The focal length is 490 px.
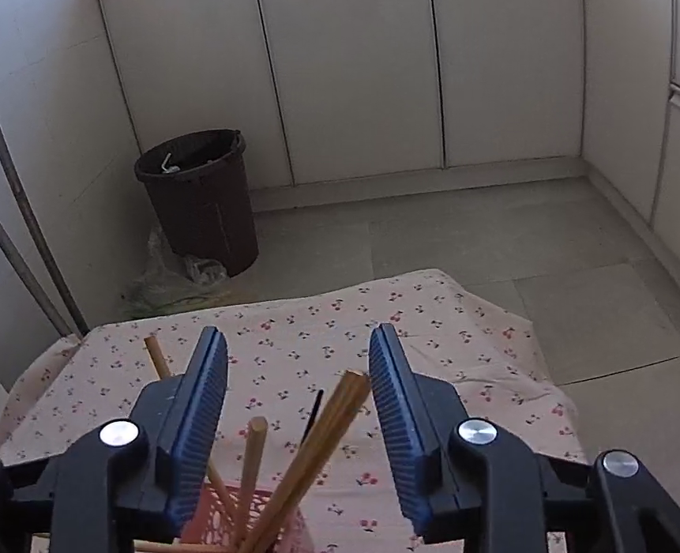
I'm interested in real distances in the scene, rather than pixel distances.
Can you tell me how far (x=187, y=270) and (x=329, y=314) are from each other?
0.561m

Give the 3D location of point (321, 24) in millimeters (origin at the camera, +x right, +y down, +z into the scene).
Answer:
(-34, -576, 1011)

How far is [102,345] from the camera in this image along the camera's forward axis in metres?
0.588

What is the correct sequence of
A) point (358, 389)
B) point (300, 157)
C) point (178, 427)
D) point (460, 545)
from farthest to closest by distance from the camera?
point (300, 157)
point (460, 545)
point (358, 389)
point (178, 427)

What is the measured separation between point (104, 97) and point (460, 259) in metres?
0.922

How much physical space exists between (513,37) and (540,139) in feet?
0.954

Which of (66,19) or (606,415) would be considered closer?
(606,415)

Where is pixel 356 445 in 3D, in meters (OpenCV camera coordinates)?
(0.017, 0.155, 0.429)

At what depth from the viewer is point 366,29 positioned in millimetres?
1021

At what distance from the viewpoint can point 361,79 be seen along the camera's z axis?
1.095m

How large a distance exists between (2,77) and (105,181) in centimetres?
39.1

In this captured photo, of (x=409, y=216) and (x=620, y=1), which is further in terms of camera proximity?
(x=409, y=216)

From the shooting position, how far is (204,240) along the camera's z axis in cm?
104.2

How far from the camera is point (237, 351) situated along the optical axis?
1.785 ft

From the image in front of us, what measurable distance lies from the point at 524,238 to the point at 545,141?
11.97 inches

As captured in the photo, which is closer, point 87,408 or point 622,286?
point 87,408

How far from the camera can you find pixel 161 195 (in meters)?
0.983

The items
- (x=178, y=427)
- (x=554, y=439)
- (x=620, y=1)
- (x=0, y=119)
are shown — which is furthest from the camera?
(x=620, y=1)

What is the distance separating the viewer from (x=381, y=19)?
1006mm

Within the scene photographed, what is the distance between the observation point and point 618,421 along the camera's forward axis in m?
0.669

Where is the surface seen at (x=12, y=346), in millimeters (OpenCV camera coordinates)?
(-524, 129, 655)

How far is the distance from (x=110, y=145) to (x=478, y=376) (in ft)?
3.230

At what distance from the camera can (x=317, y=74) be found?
1086mm
